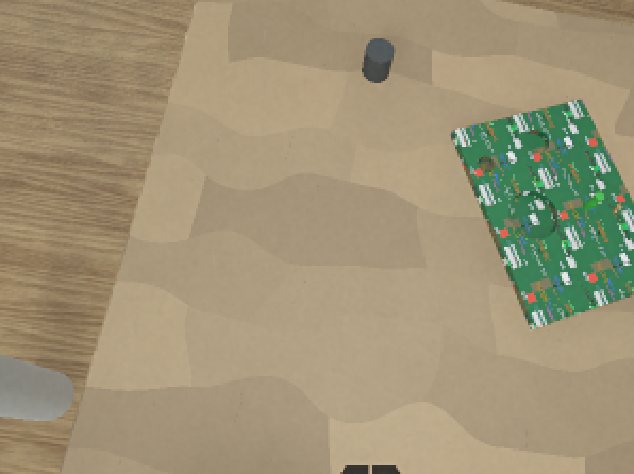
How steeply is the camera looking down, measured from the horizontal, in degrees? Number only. 71
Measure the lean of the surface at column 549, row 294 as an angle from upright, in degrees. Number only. 90
